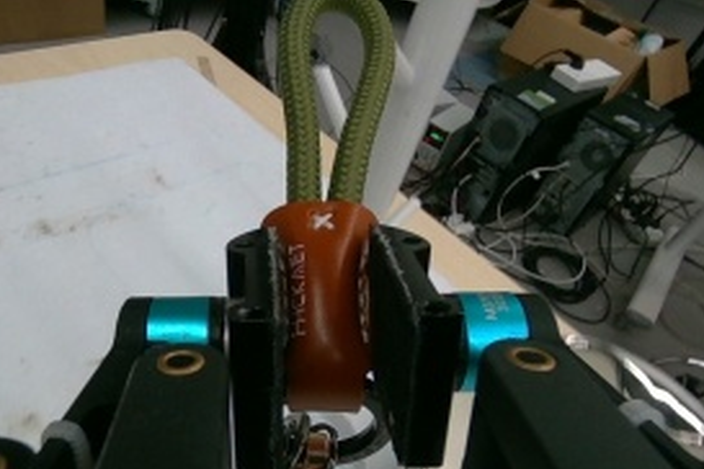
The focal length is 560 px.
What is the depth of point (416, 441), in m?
0.09
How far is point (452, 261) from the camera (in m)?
0.43
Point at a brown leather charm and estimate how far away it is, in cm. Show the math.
Location: (321, 228)
Edges: (319, 202), (319, 411)
Size in the image = 411 - 202 = 209 px
Actual size: about 4.2 cm
Distance = focal length * actual size / size in the image = 560 * 4.2 / 209 = 11.3 cm
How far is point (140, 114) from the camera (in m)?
0.49
